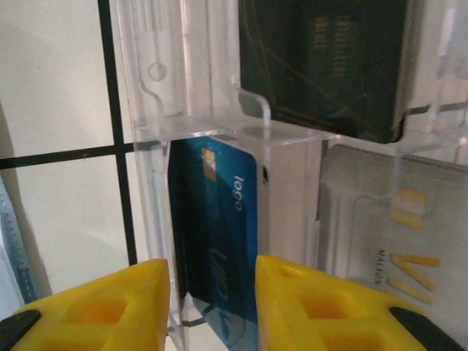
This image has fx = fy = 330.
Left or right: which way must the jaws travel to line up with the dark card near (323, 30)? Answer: right
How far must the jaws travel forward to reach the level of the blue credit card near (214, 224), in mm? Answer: 25
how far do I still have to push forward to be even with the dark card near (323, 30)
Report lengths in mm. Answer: 18
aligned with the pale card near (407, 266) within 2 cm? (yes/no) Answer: no
